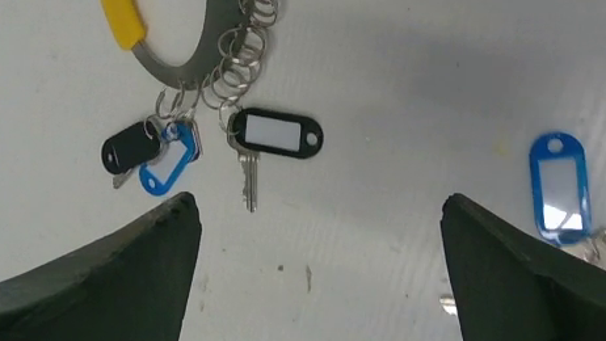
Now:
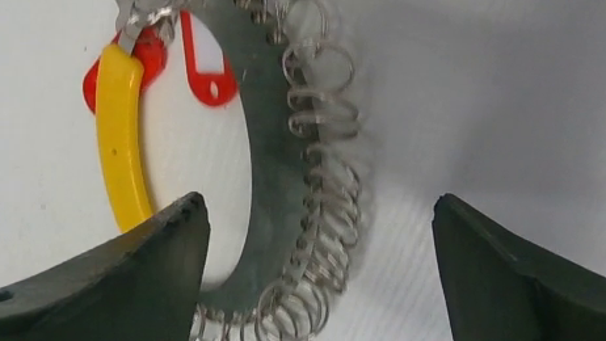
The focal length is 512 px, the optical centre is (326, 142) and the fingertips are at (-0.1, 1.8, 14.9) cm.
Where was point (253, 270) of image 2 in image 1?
[212, 33]
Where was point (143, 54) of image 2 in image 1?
out of view
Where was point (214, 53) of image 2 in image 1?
out of view
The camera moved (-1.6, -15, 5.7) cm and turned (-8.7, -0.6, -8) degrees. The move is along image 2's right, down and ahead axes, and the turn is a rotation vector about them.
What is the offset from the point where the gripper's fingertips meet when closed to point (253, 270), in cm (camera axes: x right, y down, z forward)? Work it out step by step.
Same point in image 1: (212, 33)
Lens distortion: small
With the camera's turn undone = (212, 33) rotated by (8.7, 0.6, 8) degrees = (235, -67)
Disparity in y = -67 - 270 = -337 px
Pixels from centre = -67 - 142 = -209 px
Depth = (focal length × move down - pixels from centre × move ahead) / disparity = (512 × (-15) - (-209) × 5.7) / (-337) = (-7680 - (-1191.3)) / (-337) = -6488.7 / (-337) = 19.3 cm
Right of the camera = (x - centre x) × depth / focal length = (253 - 326) × 19.3 / 512 = -2.8 cm
Down from the camera = (y - centre y) × depth / focal length = (270 - 142) × 19.3 / 512 = 4.8 cm
Offset = (right, down, depth) - fingertips = (-2.8, 4.8, 19.3) - (-0.1, 1.8, 14.9) = (-2.7, 3.0, 4.4) cm
Between the fingers? no
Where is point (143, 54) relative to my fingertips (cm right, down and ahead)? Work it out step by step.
Same point in image 1: out of view, so can't triangulate
Depth ≈ 18.7 cm
Right of the camera = (x - centre x) × depth / focal length = (143 - 326) × 18.7 / 512 = -6.7 cm
Down from the camera = (y - centre y) × depth / focal length = (54 - 142) × 18.7 / 512 = -3.2 cm
Offset = (right, down, depth) - fingertips = (-6.7, -3.2, 18.7) - (-0.1, 1.8, 14.9) = (-6.6, -5.0, 3.8) cm
Between the fingers? no
